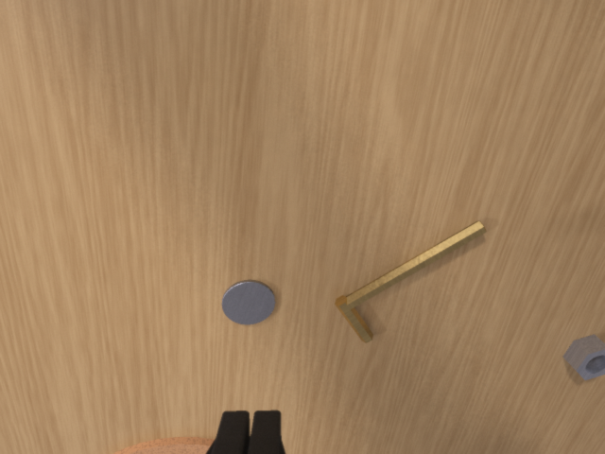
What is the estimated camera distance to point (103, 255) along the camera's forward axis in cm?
15.8

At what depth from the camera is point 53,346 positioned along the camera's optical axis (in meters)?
0.173

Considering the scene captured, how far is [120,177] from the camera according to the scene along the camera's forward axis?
14.5 centimetres

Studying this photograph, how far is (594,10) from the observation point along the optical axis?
0.143 m

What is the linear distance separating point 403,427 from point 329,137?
16.8 cm

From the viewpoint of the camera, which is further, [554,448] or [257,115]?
[554,448]

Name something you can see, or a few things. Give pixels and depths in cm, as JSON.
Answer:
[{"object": "hex key", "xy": [399, 275], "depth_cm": 17.6}, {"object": "coin", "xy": [248, 302], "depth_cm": 17.5}, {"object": "nut", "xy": [584, 354], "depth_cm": 21.1}]

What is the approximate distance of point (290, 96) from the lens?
0.141 metres

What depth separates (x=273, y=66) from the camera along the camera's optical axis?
0.136 metres

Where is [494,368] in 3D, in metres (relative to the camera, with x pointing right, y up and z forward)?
(0.099, -0.073, 0.219)

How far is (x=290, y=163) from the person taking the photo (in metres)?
0.152

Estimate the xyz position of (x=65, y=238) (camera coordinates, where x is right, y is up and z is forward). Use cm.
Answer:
(-8.5, -0.4, 15.3)

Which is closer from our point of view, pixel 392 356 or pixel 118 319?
pixel 118 319

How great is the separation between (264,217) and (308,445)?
13.8cm

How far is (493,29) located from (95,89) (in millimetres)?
130

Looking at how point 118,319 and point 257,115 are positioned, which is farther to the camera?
point 118,319

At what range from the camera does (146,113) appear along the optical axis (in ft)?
0.450

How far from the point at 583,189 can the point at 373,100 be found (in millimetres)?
100
